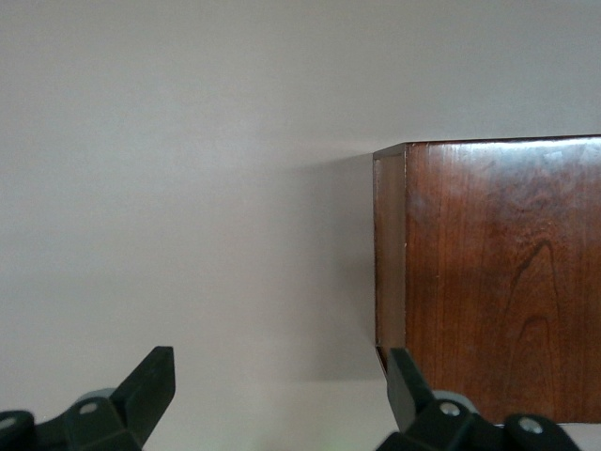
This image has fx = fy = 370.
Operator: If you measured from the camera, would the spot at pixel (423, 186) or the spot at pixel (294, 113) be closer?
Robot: The spot at pixel (423, 186).
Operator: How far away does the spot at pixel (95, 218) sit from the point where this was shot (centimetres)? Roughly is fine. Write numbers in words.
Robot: Sixty-three centimetres.
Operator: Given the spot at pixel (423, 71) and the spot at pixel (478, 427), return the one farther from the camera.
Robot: The spot at pixel (423, 71).
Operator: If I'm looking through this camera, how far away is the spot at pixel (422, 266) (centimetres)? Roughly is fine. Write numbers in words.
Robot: Forty-one centimetres.
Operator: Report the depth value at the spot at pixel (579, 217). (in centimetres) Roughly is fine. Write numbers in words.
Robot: Forty centimetres.
